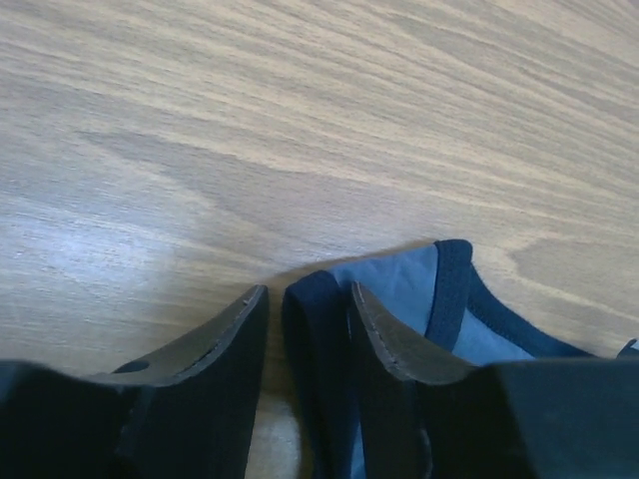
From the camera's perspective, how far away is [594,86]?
21.6 centimetres

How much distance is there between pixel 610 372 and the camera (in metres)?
0.03

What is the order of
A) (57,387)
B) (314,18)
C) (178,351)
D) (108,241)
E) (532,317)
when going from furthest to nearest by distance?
(532,317), (314,18), (108,241), (178,351), (57,387)

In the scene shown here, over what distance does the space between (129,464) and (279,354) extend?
11.2 cm

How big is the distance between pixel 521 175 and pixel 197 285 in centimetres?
16.3

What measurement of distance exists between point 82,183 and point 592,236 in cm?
24.0

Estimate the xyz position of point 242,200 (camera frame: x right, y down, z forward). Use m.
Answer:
(-0.031, -0.017, 0.156)

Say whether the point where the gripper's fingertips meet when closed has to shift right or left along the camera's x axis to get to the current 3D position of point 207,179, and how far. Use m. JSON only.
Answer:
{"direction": "left", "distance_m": 0.039}

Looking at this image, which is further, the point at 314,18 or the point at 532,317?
the point at 532,317

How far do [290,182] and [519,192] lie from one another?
0.12m

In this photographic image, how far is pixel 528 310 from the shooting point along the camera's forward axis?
192 mm

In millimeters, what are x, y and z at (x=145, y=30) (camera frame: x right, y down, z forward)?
(-68, -81, 150)

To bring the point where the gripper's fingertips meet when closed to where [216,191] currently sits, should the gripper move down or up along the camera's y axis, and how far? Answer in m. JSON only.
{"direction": "up", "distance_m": 0.039}

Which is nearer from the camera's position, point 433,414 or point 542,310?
point 433,414

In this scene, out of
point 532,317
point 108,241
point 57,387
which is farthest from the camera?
point 532,317

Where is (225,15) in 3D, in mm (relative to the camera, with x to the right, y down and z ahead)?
(-39, -92, 159)

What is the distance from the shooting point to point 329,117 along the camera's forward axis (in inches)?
6.66

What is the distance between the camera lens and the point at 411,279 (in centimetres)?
16.8

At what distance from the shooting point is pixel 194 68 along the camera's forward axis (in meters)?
0.15

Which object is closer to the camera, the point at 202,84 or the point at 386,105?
the point at 202,84

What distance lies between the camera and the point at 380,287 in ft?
0.54

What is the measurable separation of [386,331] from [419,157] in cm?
10.8

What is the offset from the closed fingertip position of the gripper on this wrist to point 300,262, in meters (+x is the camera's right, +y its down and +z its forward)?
(-0.003, -0.011, 0.011)

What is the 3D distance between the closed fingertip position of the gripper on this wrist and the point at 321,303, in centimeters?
0.7

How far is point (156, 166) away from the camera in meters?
0.15

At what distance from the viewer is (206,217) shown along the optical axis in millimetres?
151
